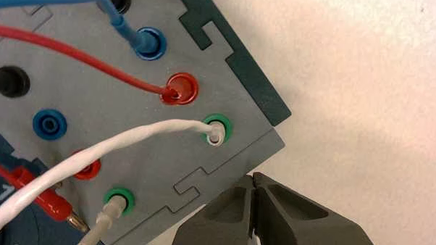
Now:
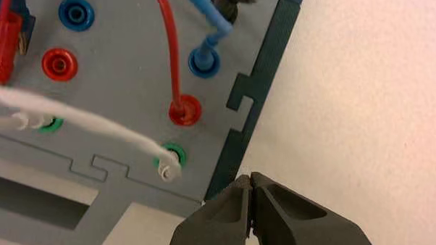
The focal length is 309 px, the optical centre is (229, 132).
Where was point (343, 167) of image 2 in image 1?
hidden
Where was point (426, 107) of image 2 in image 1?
[306, 133]
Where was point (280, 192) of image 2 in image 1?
on the gripper
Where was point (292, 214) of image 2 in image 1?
on the gripper
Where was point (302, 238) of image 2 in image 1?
on the gripper
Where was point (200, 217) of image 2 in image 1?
on the gripper
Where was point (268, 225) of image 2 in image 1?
on the gripper
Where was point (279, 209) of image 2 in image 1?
on the gripper
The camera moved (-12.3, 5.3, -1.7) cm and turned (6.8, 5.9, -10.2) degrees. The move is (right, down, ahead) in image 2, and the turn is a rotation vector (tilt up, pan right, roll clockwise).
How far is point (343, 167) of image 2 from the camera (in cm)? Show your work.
Same point in image 1: hidden, so can't triangulate
Depth by eye ≈ 23.7 cm
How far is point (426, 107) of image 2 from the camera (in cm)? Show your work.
Same point in image 1: (306, 133)
Lens distortion: small
With the camera's turn undone = (306, 133) rotated by (-6.8, -5.9, 10.2) degrees = (269, 180)
Shift in x = 269 - 426 = -157 px
Pixels from centre = 269 - 229 = 40 px
Depth = (focal length × move right - pixels from centre × move ahead) / shift = (309 × (-12.3) - 40 × (-1.7)) / (-157) = (-3800.7 - (-68)) / (-157) = -3732.7 / (-157) = 23.8 cm
